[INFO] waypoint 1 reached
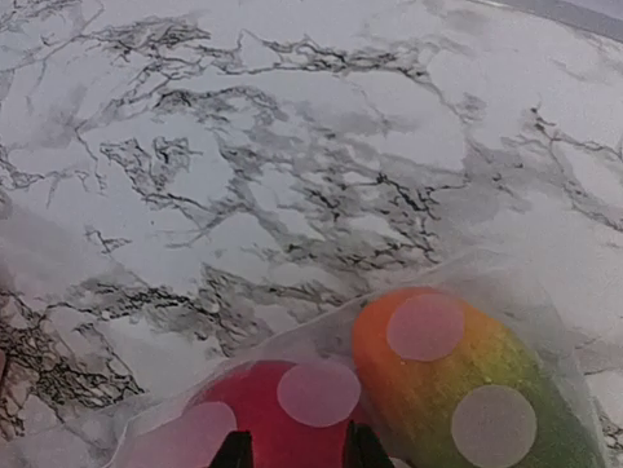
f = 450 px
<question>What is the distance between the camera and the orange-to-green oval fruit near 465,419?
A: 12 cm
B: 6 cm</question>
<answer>A</answer>
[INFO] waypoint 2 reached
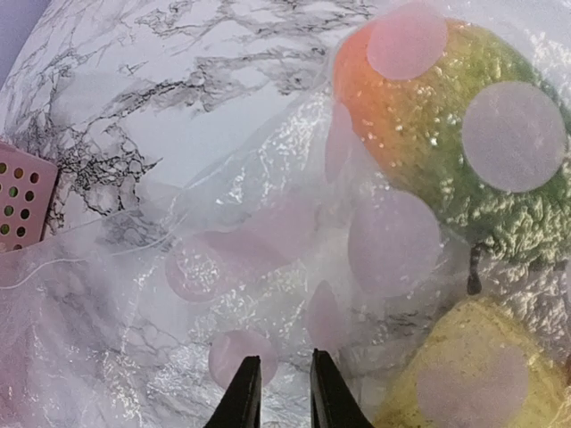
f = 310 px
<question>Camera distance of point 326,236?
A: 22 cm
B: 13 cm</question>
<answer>B</answer>
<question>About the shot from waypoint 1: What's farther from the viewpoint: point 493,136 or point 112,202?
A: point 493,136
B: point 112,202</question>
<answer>B</answer>
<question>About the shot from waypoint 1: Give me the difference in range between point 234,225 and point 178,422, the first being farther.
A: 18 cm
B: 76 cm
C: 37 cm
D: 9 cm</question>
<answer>D</answer>
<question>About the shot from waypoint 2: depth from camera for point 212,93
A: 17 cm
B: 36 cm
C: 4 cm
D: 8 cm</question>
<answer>A</answer>
